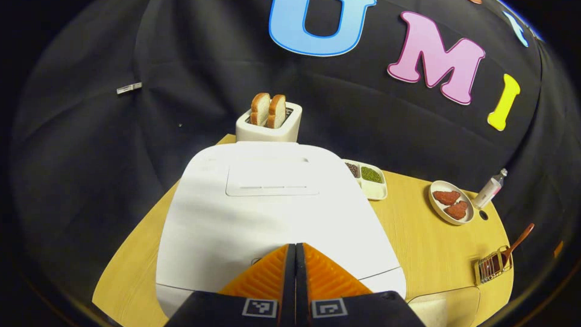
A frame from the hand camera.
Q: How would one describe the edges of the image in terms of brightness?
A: Dark, with shadowed corners.
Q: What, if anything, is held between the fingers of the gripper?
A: Nothing is visibly held.
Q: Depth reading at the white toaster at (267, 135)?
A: ~40.2 cm
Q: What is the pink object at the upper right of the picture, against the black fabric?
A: A letter M.
